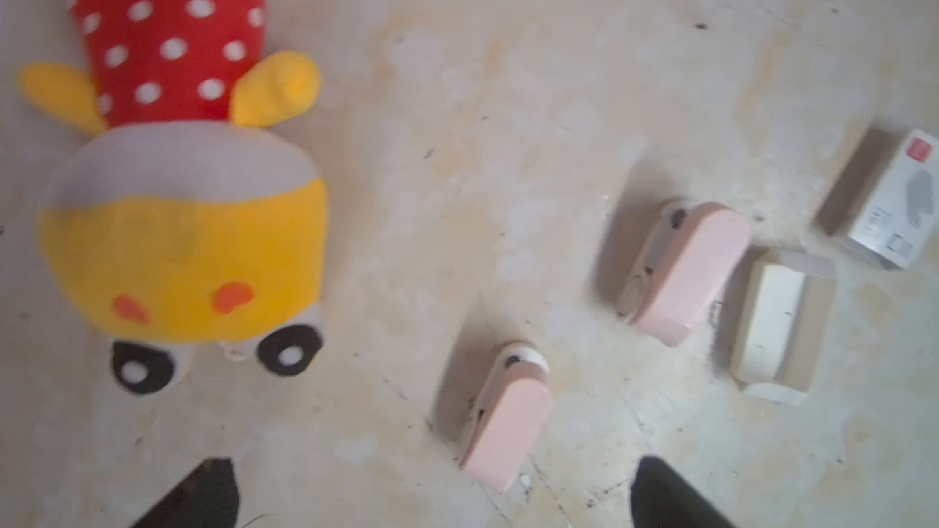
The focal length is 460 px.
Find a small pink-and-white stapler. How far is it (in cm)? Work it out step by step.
Location: (695, 244)
Edges: (643, 330), (719, 204)
Span in the image = √((719 - 643)² + (330 - 204)²) = 147 px
Real span ≈ 6.1 cm
Distance = focal length · real span / span in the image = 460 · 6.1 / 147 = 19.1 cm
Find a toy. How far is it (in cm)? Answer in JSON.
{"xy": [182, 219], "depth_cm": 17.4}
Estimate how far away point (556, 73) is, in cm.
23.7
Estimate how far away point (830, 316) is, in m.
0.23
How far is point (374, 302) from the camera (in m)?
0.25
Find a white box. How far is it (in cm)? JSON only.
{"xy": [909, 193], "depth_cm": 21.1}
